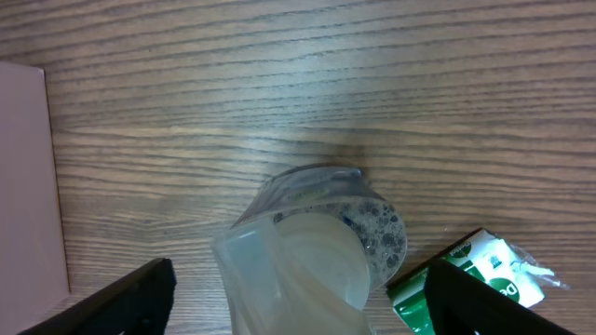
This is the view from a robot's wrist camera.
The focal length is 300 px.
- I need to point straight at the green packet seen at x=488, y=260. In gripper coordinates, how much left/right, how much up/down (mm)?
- Shift 130 mm to the right and 71 mm down.
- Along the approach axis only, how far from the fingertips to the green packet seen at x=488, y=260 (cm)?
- It's 8.7 cm.
